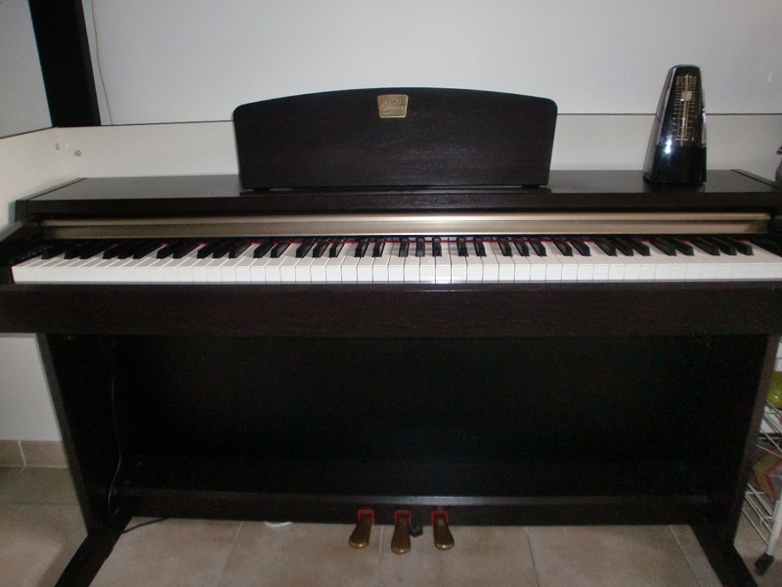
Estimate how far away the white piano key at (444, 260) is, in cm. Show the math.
Edges: (442, 242), (443, 283)
Actual size ≈ 6.6 cm
Apparent size = sqrt((443 - 442)^2 + (283 - 242)^2) = 41 px
Focal length ≈ 630 px
Distance = focal length * actual size / apparent size = 630 * 6.6 / 41 = 101.4 cm
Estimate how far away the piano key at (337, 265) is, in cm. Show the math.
Edges: (343, 243), (335, 282)
Actual size ≈ 6.5 cm
Apparent size = sqrt((343 - 335)^2 + (282 - 243)^2) = 40 px
Distance = focal length * actual size / apparent size = 630 * 6.5 / 40 = 102.4 cm
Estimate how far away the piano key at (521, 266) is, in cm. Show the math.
Edges: (514, 248), (518, 281)
Actual size ≈ 5.4 cm
Apparent size = sqrt((518 - 514)^2 + (281 - 248)^2) = 33 px
Distance = focal length * actual size / apparent size = 630 * 5.4 / 33 = 103.1 cm
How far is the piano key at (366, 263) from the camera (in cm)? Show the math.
Edges: (368, 247), (365, 282)
Actual size ≈ 5.6 cm
Apparent size = sqrt((368 - 365)^2 + (282 - 247)^2) = 35 px
Distance = focal length * actual size / apparent size = 630 * 5.6 / 35 = 100.8 cm
